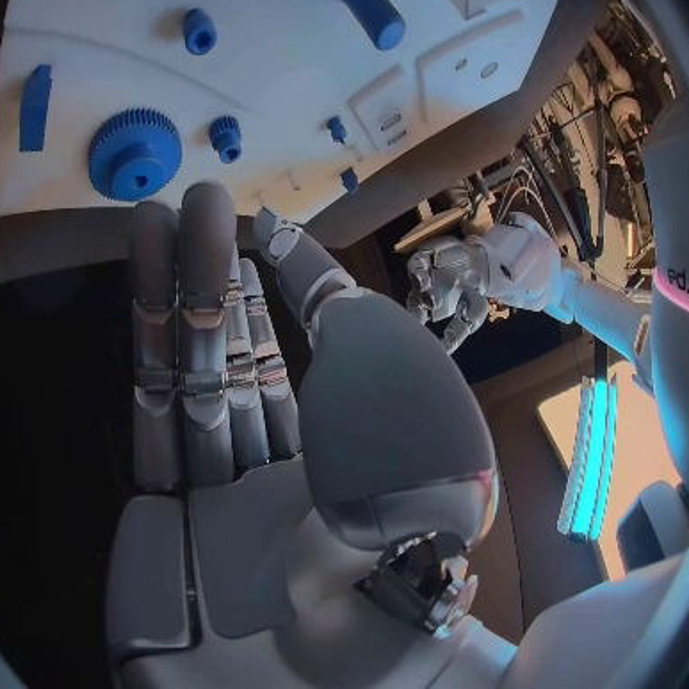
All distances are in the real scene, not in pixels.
From pixel (175, 170) to pixel (463, 157) it is 52.4 cm.
From pixel (342, 207) to pixel (399, 193) it is 15.3 cm.
From pixel (136, 186) to pixel (116, 218) it is 7.9 cm.
Of pixel (342, 207) and pixel (175, 170), the one with the larger depth is pixel (342, 207).
Depth comparison of pixel (399, 193) and pixel (136, 186): the farther is pixel (399, 193).
Pixel (463, 157) has a depth from the camera of 41.5 cm.
